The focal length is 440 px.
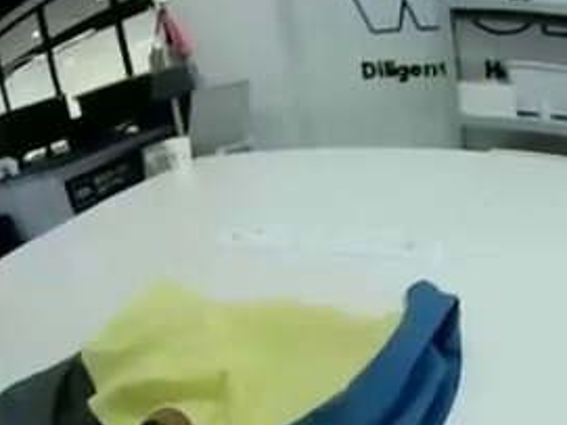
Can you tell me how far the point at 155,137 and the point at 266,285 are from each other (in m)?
2.413

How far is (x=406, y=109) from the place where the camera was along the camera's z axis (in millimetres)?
2583

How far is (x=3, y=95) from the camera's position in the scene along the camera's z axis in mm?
4409

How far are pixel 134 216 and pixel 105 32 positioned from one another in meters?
3.613

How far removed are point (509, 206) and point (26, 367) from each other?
2.147 feet

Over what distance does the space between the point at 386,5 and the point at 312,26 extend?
0.471 metres

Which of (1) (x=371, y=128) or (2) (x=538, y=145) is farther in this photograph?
(1) (x=371, y=128)

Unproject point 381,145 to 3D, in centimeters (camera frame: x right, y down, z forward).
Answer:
(60.7, -43.2, 270.3)

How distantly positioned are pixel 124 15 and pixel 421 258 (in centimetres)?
390.3

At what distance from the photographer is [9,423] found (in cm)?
27.2

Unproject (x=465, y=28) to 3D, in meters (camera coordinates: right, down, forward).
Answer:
(1.052, -1.118, 2.275)

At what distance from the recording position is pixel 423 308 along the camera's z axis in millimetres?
293

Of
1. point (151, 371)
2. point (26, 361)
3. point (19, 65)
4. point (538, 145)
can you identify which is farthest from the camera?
point (19, 65)

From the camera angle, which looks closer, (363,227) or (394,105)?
(363,227)

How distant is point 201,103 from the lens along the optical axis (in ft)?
8.354

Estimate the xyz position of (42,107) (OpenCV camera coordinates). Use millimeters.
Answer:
(-1590, -813, 2697)

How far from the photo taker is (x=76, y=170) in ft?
7.282

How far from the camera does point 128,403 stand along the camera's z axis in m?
0.268

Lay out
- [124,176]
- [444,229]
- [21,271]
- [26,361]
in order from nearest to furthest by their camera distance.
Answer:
[26,361]
[444,229]
[21,271]
[124,176]

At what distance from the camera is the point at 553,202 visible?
61.6 centimetres

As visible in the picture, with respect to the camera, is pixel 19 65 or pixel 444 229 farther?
pixel 19 65

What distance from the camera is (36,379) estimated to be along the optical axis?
12.82 inches

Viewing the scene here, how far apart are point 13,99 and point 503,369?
5406mm
